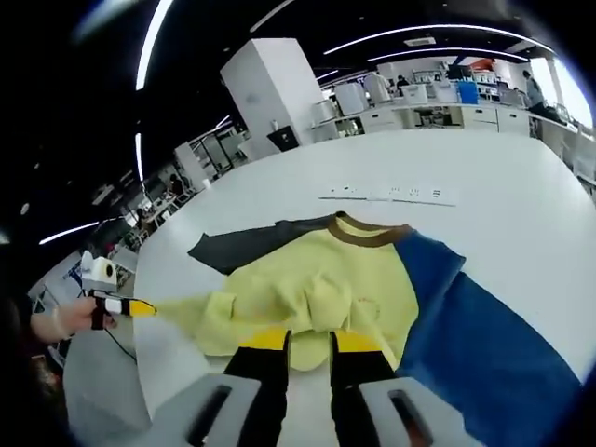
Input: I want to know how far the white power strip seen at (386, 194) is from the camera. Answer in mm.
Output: 352 mm
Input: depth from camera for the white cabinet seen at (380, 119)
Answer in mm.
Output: 1781 mm
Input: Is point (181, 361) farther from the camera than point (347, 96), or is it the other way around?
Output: Point (347, 96)
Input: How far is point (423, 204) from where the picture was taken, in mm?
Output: 287 mm
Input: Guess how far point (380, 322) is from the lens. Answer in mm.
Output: 167 mm
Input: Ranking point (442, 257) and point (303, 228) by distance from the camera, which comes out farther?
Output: Point (303, 228)
